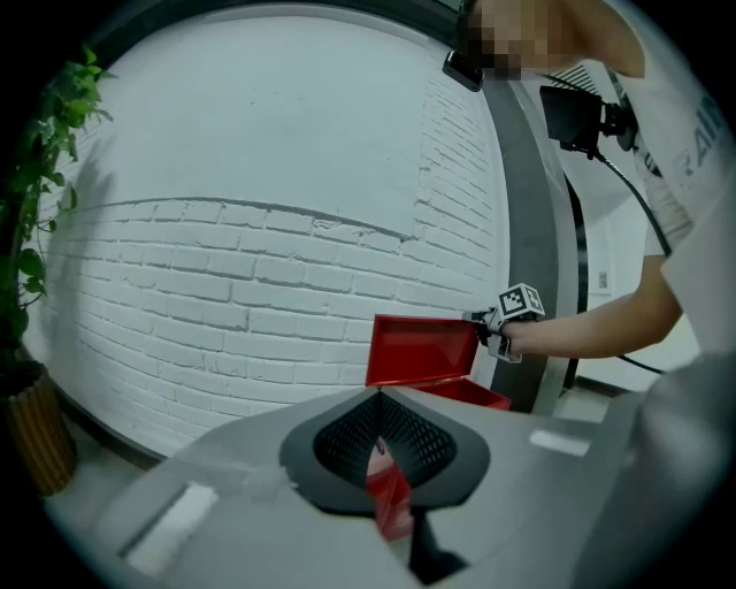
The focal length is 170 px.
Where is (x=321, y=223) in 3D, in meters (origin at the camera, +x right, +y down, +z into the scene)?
(-0.125, -0.183, 0.408)

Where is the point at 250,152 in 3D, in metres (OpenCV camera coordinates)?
(-0.321, -0.384, 0.326)

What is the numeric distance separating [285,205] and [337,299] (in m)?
0.269

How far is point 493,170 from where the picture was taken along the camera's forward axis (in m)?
0.590

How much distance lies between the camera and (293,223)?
0.384m

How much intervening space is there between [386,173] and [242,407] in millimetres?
776

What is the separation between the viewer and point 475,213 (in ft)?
1.840

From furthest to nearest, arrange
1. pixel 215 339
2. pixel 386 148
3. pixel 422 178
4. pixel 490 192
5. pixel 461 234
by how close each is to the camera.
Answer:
pixel 490 192, pixel 461 234, pixel 422 178, pixel 386 148, pixel 215 339

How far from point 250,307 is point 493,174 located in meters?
1.047

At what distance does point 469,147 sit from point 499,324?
0.763 metres

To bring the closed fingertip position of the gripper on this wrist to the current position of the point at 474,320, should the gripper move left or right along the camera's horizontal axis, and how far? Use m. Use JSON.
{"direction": "right", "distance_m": 0.247}

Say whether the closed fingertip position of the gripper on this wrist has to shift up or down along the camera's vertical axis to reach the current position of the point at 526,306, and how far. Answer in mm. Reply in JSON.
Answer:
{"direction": "up", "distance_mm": 33}

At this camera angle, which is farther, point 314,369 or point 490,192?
point 490,192

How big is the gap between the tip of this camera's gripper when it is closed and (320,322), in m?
0.336

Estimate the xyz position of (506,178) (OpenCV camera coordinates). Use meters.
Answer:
(0.610, -0.530, 0.574)

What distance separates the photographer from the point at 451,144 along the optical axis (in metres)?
0.522

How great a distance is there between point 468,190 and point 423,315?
0.510m

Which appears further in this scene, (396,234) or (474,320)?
(396,234)

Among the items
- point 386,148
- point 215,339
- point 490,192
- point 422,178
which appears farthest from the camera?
point 490,192

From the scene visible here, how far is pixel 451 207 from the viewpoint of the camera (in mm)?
524

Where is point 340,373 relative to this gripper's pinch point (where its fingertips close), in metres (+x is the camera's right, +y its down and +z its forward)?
(-0.088, 0.153, 0.328)

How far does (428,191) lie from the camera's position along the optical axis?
493mm

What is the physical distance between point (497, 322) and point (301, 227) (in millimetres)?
496

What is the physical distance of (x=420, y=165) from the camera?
1.577 ft

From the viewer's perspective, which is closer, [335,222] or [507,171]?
[335,222]

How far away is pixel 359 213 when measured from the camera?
1.401 feet

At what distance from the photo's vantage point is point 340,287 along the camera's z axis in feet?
1.405
